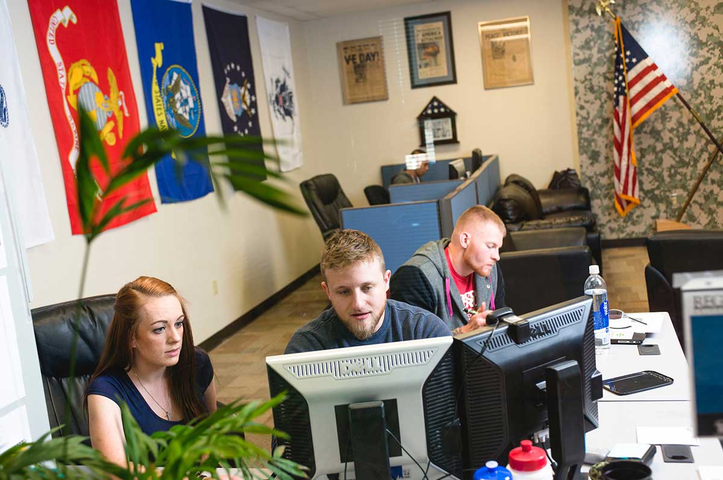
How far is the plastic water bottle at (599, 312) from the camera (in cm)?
243.2
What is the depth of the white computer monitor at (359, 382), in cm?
136.5
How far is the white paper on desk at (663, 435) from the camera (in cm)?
172.6
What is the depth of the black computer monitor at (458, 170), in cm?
570.7
